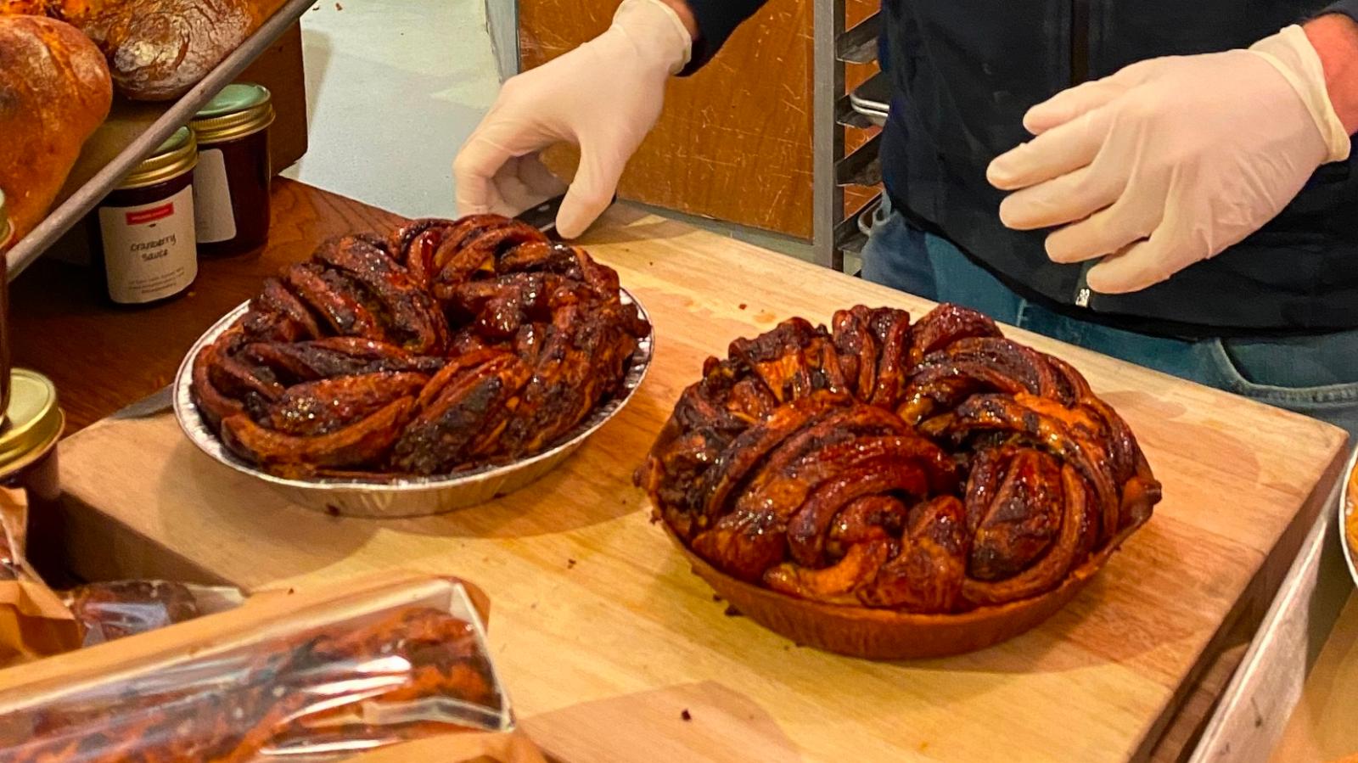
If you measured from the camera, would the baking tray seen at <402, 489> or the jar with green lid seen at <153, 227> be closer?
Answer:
baking tray
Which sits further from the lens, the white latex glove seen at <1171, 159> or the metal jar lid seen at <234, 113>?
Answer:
metal jar lid
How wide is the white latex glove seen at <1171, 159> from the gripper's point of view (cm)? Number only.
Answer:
10.4
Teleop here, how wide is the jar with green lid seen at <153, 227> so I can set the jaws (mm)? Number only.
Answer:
58
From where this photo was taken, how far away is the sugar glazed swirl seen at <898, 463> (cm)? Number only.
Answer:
92.5
